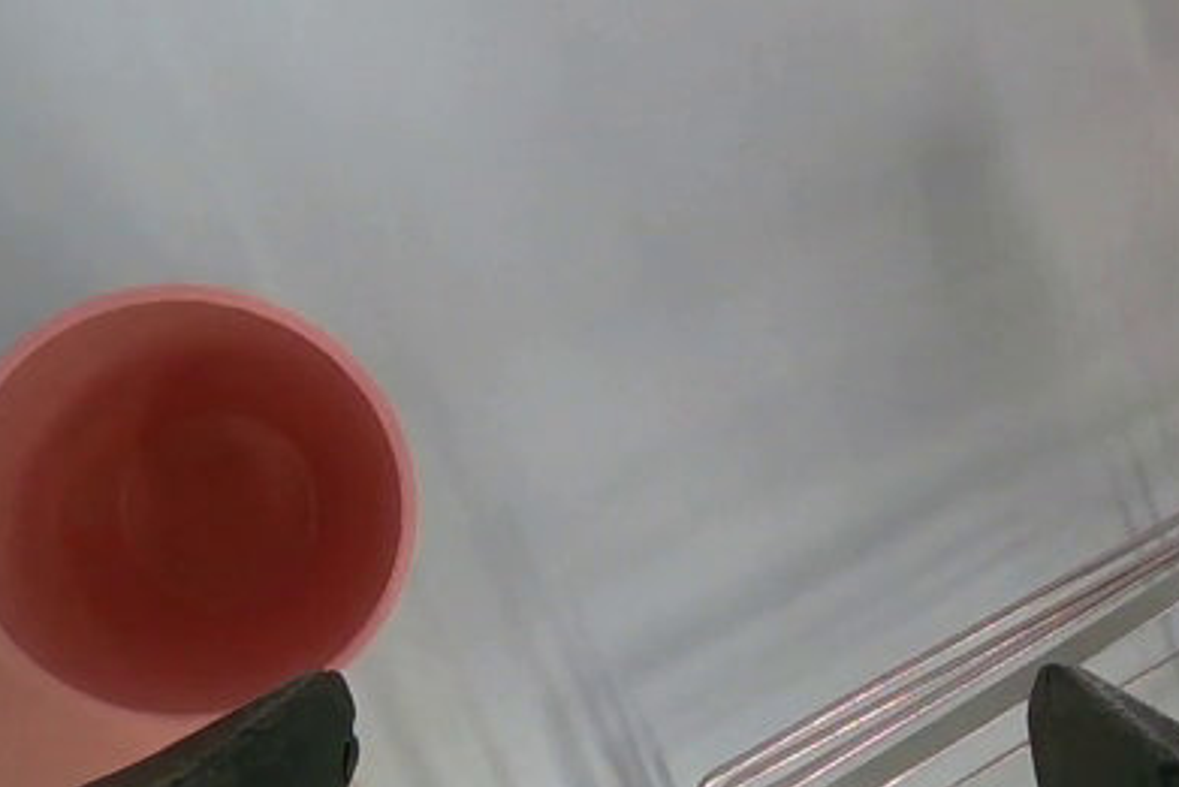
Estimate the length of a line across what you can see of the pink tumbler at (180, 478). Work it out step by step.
Real size ~ 7.7 cm
Opposite edges: (180, 287), (180, 713)
Size in the image = 713 - 287 = 426 px
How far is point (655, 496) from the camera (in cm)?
34.3
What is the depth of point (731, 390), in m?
0.35
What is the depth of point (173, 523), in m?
0.30
